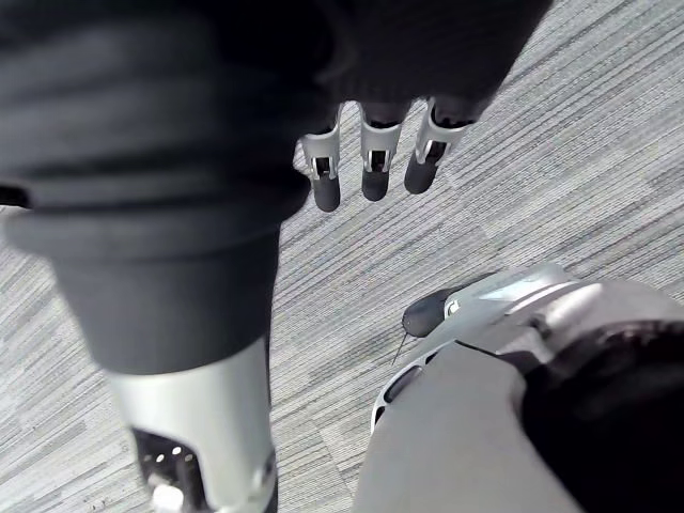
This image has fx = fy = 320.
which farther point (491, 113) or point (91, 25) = Point (491, 113)
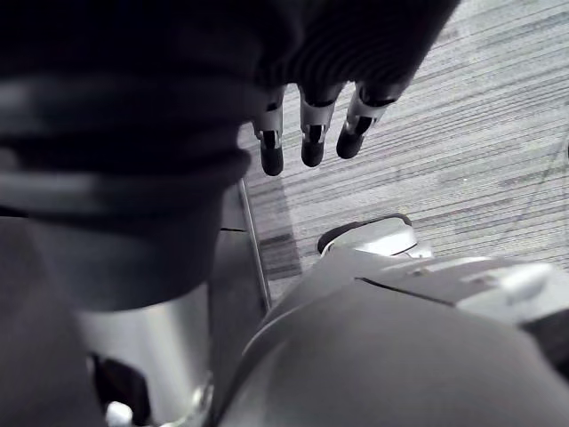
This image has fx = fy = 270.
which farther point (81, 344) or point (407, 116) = Point (407, 116)
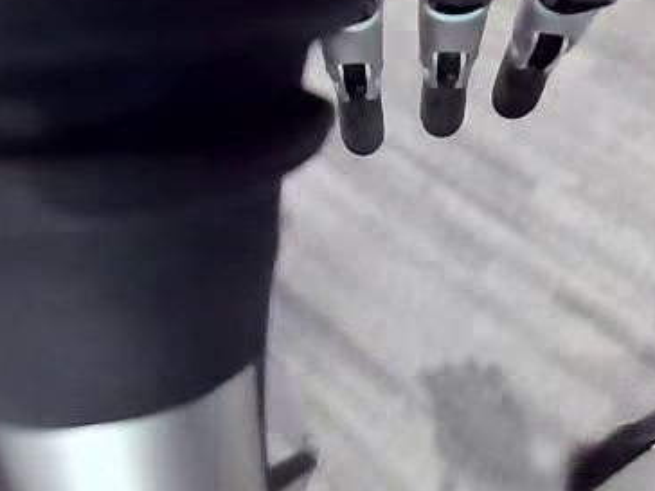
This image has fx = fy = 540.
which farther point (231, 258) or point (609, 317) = Point (609, 317)
